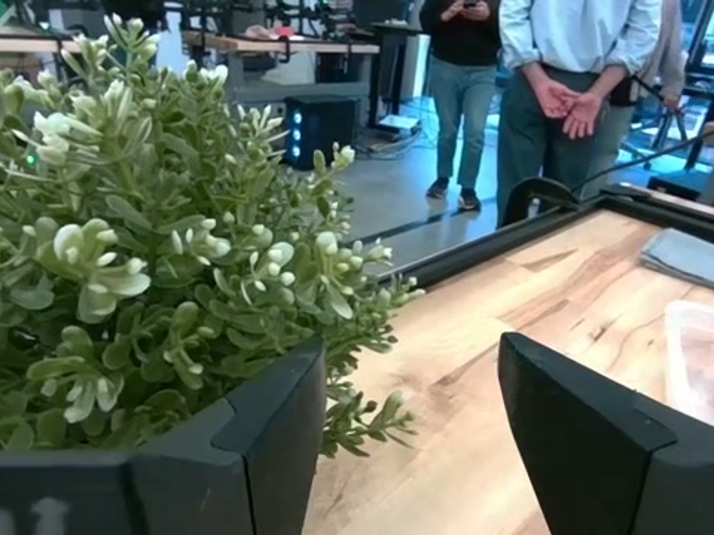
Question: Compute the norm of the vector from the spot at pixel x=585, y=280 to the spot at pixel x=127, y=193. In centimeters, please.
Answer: Approx. 50.8 centimeters

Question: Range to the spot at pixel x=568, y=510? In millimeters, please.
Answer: Approx. 75 millimeters

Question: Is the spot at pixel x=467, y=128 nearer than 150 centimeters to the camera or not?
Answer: Nope

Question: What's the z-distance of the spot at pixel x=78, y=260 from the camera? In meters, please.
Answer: Approx. 0.090 meters

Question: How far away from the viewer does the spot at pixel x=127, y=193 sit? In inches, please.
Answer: Approx. 4.5 inches

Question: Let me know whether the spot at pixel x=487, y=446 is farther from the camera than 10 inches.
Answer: Yep

